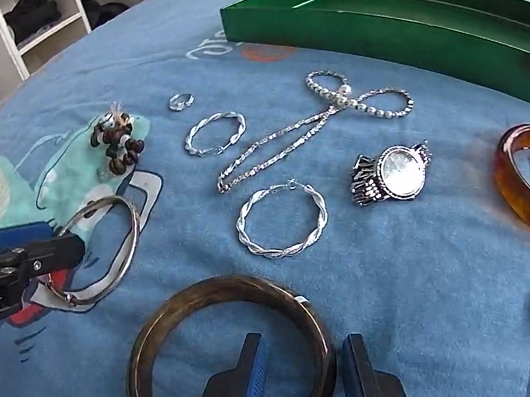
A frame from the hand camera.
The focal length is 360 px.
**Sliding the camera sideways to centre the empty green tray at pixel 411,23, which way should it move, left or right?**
right

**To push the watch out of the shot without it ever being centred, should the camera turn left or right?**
left

